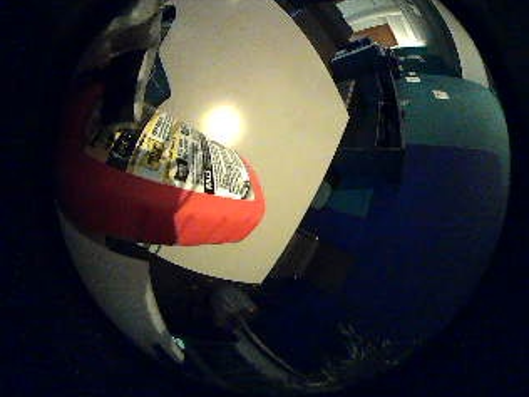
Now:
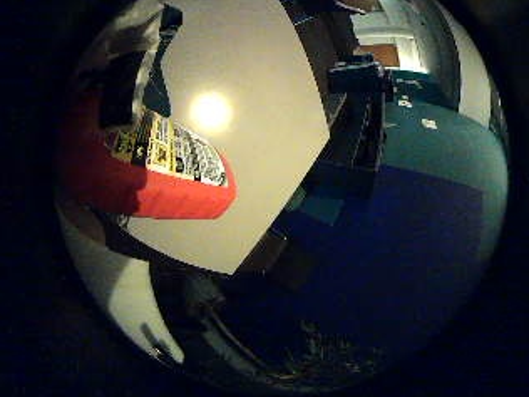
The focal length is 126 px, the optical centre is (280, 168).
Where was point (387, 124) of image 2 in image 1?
[401, 102]
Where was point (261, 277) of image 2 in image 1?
[294, 281]
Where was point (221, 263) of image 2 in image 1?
[249, 273]
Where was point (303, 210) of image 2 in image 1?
[331, 205]
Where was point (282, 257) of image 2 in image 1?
[314, 258]
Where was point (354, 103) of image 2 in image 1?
[363, 87]
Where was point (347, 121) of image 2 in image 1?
[360, 106]
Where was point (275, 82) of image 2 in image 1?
[281, 61]
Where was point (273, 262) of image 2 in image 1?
[306, 264]
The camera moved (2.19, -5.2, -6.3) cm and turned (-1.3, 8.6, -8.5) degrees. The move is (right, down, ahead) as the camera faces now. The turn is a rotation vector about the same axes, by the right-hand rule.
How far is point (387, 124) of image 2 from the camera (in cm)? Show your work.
Match in image 1: (401, 102)
Lens distortion: too large to triangulate
Depth: about 159.2 cm
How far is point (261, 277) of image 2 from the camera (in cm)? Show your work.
Match in image 1: (294, 281)
Lens distortion: too large to triangulate
Depth: about 122.9 cm
